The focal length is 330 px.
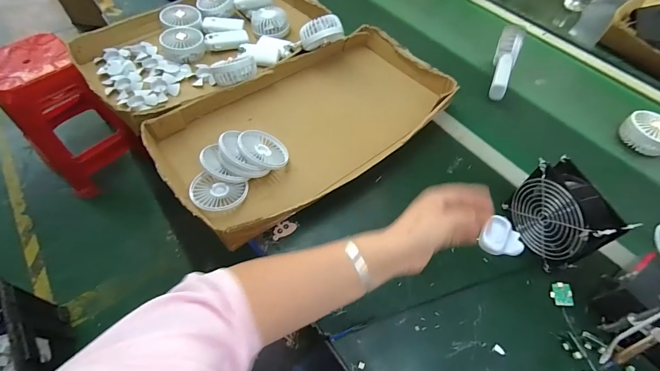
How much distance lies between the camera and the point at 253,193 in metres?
0.54

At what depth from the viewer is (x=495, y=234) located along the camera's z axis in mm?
503

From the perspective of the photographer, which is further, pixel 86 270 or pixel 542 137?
pixel 86 270

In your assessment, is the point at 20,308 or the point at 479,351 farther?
the point at 20,308

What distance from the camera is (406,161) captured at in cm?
59.0

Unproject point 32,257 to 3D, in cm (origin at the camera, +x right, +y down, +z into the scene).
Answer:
(-108.5, 26.3, 119.9)

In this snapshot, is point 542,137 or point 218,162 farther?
point 542,137

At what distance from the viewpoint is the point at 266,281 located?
37.5 cm

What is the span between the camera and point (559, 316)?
44.3 centimetres

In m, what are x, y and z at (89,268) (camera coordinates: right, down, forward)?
(-0.861, 0.297, 1.178)

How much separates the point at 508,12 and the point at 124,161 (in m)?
1.43

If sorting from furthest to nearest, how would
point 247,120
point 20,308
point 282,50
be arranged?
1. point 20,308
2. point 282,50
3. point 247,120

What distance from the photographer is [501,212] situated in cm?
54.4

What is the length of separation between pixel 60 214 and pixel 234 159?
114.7cm

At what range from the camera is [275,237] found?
50.1 centimetres

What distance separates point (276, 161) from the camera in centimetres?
56.1

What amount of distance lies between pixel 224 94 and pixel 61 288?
1.03 m

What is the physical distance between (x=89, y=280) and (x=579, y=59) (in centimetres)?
162.2

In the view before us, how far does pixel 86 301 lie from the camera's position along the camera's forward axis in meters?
1.14

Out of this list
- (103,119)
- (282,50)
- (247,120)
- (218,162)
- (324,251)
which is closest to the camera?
(324,251)

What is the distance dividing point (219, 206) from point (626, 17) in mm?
1107

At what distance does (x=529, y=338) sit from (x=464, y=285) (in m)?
0.10

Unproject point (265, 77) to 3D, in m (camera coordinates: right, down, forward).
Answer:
(-0.128, -0.214, 0.653)
